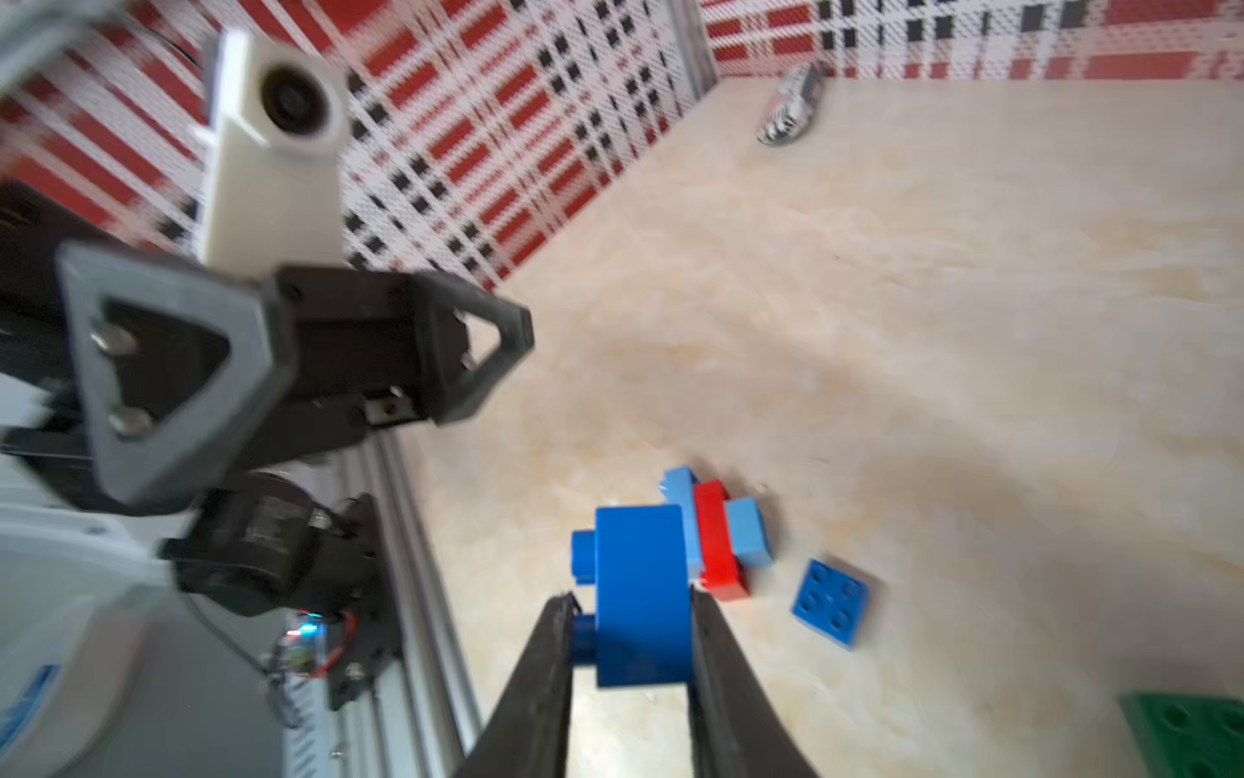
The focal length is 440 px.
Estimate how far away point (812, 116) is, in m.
0.549
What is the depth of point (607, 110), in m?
0.692
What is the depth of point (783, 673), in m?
0.246
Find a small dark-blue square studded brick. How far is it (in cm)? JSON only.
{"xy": [831, 601], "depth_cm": 23.9}
